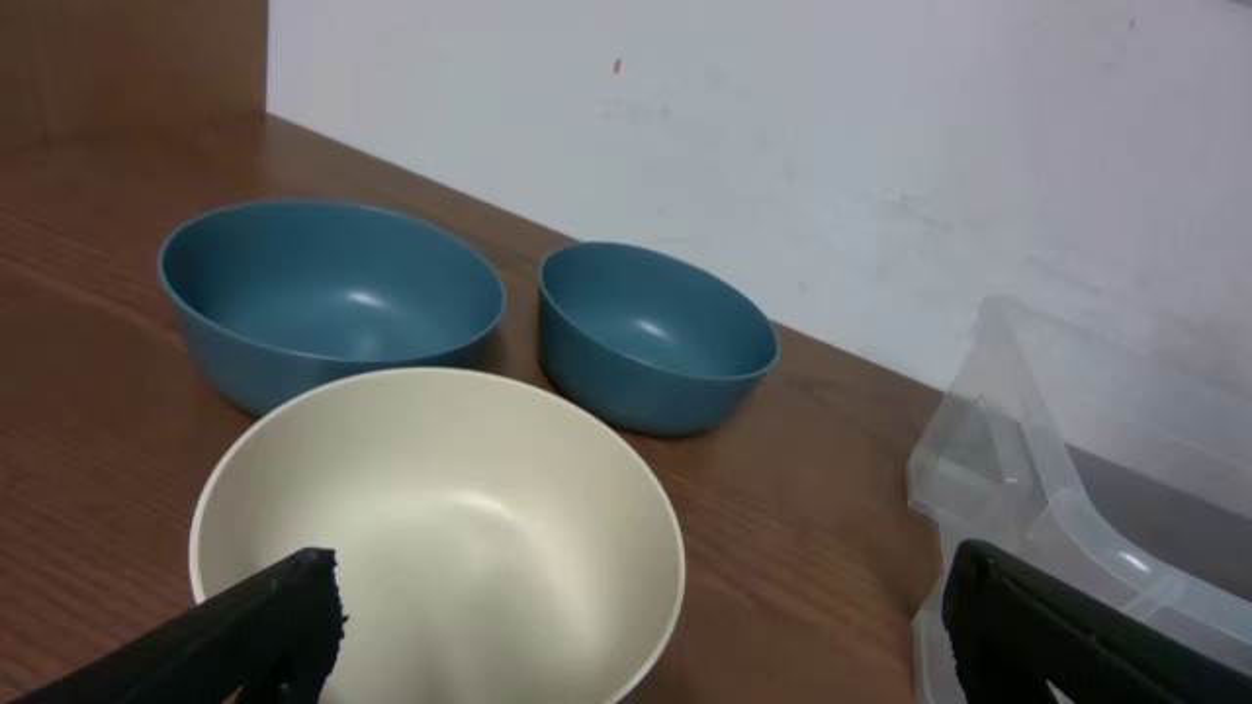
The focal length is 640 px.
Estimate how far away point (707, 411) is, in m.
0.39
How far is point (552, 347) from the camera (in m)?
0.40
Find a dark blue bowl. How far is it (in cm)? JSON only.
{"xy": [658, 343], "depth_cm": 50.0}
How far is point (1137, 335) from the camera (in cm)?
54.4
